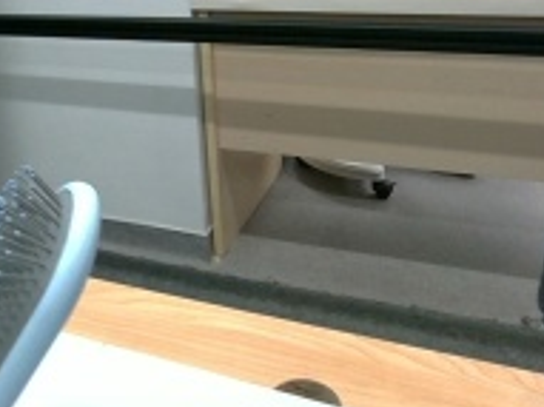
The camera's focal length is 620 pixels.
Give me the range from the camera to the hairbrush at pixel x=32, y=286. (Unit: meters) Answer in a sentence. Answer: The distance from the camera to the hairbrush at pixel x=32, y=286 is 0.22 m.
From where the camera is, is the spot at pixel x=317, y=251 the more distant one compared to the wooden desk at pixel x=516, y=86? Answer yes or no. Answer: Yes
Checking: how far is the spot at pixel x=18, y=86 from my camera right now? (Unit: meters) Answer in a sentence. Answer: The spot at pixel x=18, y=86 lies at roughly 1.61 m from the camera.
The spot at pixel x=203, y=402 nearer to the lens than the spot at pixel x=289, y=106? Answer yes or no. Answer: Yes
